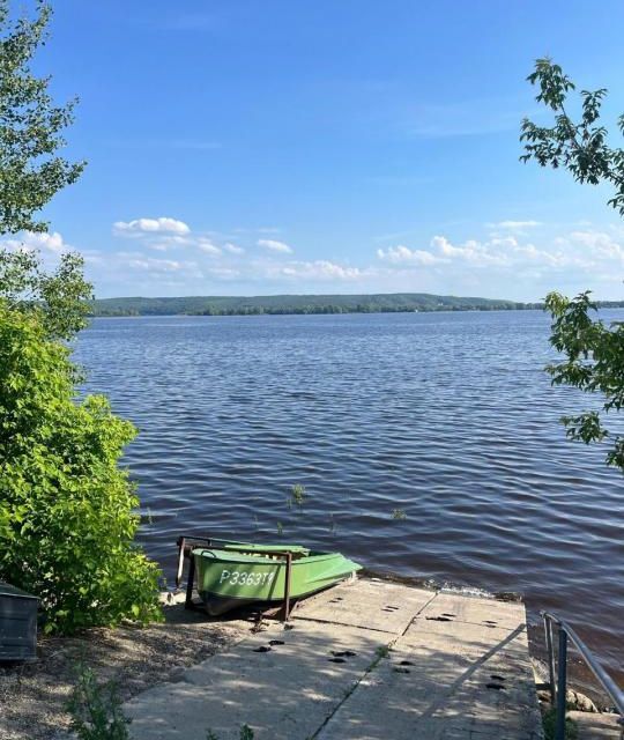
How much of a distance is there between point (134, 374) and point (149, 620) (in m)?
46.0

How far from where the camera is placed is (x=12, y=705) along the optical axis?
20.2 ft

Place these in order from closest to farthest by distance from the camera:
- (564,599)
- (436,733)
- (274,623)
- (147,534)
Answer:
(436,733) → (274,623) → (564,599) → (147,534)

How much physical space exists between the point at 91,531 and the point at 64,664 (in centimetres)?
141

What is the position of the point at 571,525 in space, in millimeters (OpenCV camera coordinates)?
(6538, 3917, 17141)

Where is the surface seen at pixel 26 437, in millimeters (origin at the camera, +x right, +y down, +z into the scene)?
(-3591, 849, 8539)

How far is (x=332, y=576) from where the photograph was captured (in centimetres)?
1193

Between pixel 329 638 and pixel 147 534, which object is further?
pixel 147 534

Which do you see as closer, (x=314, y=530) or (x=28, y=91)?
(x=28, y=91)

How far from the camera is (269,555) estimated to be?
432 inches

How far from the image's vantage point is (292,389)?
1665 inches

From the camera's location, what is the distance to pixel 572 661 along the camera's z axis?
11008 mm

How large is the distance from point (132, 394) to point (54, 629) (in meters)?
32.5

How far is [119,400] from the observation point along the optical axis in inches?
1465

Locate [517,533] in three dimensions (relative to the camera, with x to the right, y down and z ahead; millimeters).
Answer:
(5028, 4008, 16672)

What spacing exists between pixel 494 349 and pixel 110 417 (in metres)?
73.9

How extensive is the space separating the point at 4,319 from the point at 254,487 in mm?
12670

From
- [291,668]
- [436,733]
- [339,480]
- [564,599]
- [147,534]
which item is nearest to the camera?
[436,733]

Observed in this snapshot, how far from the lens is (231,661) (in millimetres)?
8062

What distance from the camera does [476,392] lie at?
1577 inches

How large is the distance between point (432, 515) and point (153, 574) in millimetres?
10674

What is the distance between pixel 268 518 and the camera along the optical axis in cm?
1766

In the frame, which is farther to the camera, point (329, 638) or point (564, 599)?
point (564, 599)
